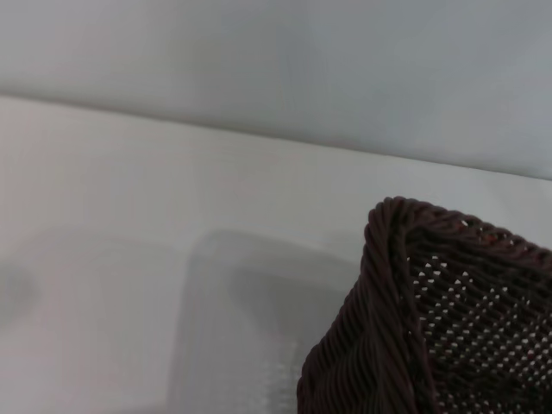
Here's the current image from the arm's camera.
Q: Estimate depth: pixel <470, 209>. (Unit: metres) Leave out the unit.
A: 0.487
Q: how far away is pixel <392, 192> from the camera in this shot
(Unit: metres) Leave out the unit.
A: 0.474
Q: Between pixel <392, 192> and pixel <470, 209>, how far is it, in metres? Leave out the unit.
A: 0.077
